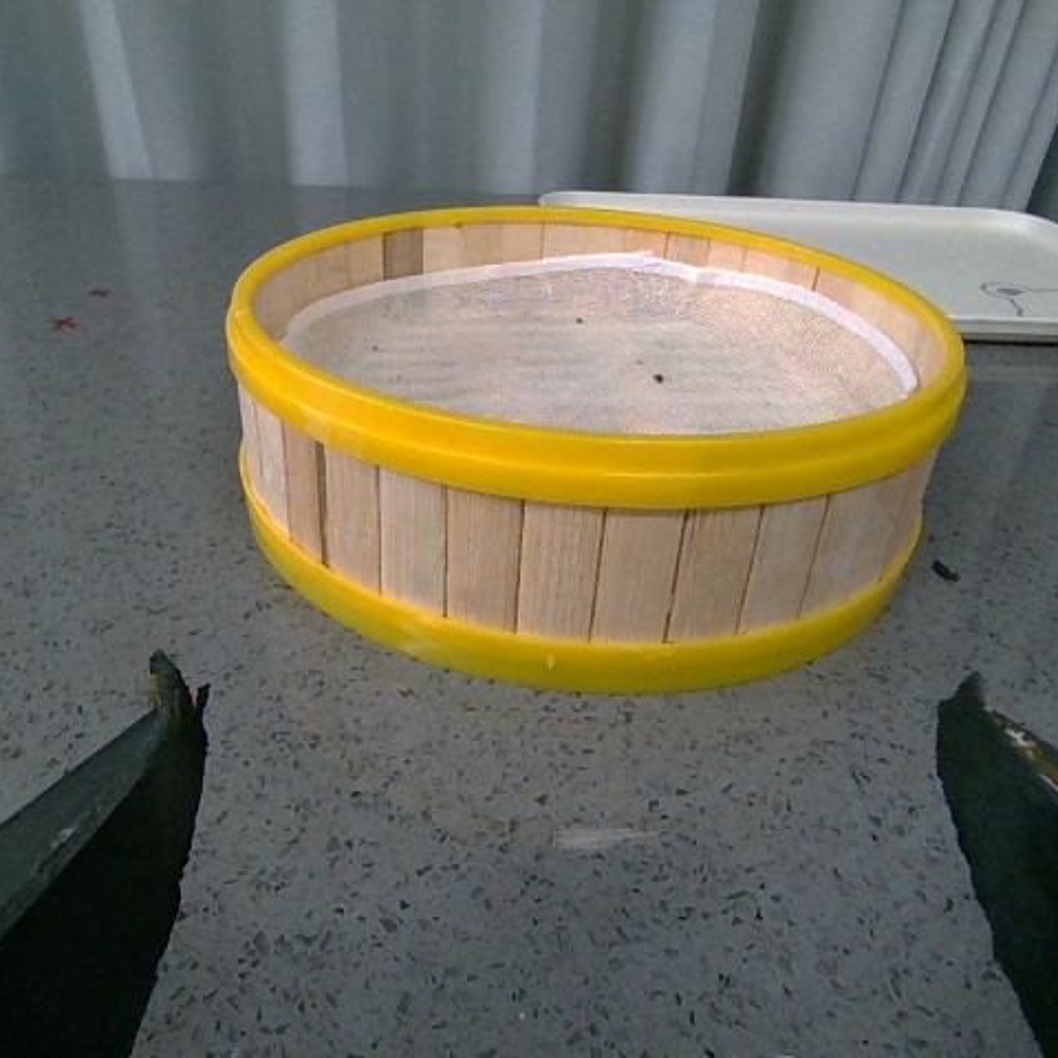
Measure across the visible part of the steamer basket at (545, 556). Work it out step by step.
Physical span ~ 17.6 cm
Edges: (243, 421), (926, 478)
Apparent span = sqrt((926 - 243)**2 + (478 - 421)**2) = 685 px
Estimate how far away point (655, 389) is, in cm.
30.2
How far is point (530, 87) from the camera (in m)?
0.672
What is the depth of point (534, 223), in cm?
35.9
